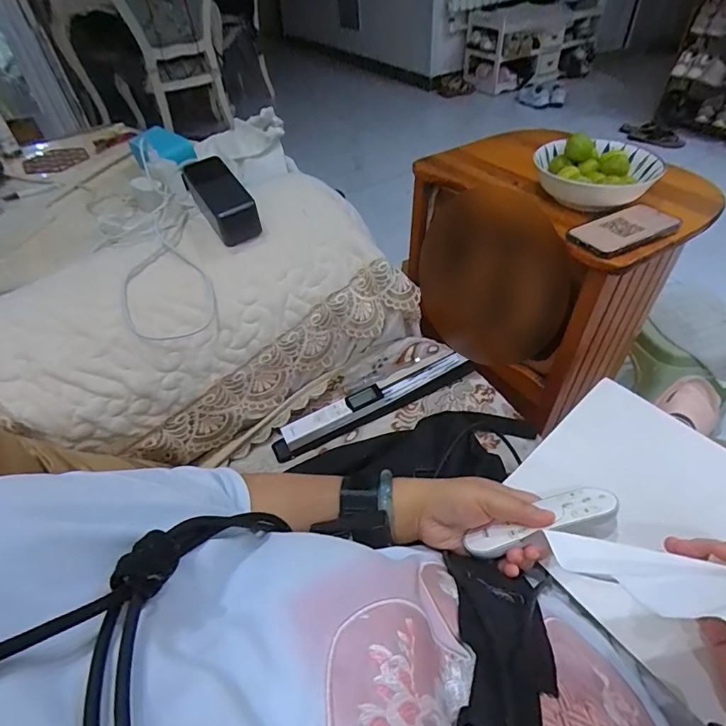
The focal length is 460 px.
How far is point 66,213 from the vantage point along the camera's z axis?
32.18 inches

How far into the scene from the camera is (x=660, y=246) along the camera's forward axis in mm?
623

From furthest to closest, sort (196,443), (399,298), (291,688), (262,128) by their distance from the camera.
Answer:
(262,128) → (399,298) → (196,443) → (291,688)

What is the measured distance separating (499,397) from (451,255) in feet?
1.148

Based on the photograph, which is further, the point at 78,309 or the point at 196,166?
the point at 196,166

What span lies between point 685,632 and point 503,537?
147mm

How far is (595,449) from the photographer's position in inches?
17.89

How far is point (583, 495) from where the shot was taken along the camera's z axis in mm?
410

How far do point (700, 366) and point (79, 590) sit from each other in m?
1.203

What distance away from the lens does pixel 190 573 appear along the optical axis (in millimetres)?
227

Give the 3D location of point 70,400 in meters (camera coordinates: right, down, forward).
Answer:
(-0.335, 0.043, 0.523)

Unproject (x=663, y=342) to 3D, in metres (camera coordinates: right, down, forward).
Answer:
(0.678, -0.046, 1.029)

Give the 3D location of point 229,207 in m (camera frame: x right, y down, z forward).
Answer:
(-0.169, -0.196, 0.576)

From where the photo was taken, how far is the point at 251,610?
0.231 metres

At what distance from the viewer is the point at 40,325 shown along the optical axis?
53.5cm

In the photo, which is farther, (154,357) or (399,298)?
(399,298)

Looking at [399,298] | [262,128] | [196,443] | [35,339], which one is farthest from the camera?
[262,128]

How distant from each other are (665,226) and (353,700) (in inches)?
27.64

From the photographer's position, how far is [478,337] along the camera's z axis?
3.061 feet

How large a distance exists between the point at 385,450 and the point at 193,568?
0.363 meters

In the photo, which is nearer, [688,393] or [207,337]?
[207,337]

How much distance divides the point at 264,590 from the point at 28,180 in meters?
1.118

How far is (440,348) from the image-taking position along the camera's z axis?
766mm
